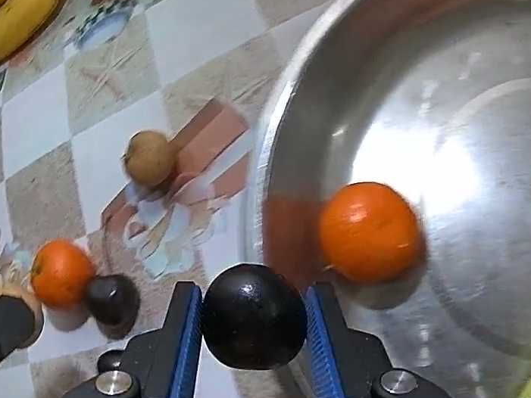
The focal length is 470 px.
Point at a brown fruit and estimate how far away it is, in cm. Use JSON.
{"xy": [151, 157], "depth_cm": 21.0}
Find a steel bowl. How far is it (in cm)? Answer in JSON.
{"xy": [429, 85], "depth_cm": 18.3}
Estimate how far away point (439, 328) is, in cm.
15.8
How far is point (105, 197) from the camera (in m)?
0.241
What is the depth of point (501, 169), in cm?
16.4
